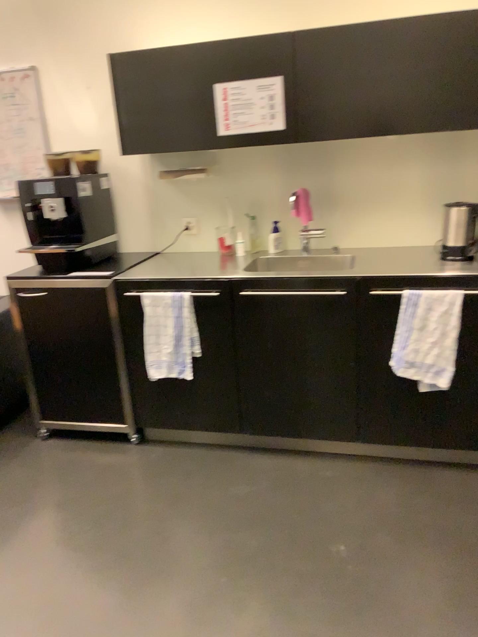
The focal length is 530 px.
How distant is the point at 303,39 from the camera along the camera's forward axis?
220 centimetres

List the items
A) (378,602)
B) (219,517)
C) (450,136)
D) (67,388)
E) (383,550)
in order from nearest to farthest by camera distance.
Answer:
(378,602)
(383,550)
(219,517)
(450,136)
(67,388)

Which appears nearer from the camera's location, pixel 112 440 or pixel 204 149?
pixel 204 149

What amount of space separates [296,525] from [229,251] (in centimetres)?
143

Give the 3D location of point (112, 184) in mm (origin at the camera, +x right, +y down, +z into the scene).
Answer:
(-703, -711, 2947)

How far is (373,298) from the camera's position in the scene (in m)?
2.20

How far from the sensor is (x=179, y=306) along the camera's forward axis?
238cm

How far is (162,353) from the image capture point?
246 cm

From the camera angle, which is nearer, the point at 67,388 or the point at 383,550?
the point at 383,550

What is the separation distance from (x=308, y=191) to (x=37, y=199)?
1.38 meters

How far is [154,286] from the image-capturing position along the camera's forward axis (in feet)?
7.84

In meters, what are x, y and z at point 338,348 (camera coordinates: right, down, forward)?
(0.44, 0.16, 2.31)

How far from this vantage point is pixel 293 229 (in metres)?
2.80

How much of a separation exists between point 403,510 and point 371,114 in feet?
5.37

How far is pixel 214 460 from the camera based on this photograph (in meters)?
2.55

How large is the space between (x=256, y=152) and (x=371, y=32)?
0.81 meters

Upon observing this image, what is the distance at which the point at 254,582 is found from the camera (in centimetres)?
181

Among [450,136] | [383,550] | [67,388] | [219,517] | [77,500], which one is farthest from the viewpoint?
[67,388]

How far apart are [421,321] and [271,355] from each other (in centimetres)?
66

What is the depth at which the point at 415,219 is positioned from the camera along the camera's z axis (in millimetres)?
2646

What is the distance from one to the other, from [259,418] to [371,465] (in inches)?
22.0

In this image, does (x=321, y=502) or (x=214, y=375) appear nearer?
(x=321, y=502)

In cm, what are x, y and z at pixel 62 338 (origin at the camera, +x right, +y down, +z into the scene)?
(-89, 14, 266)
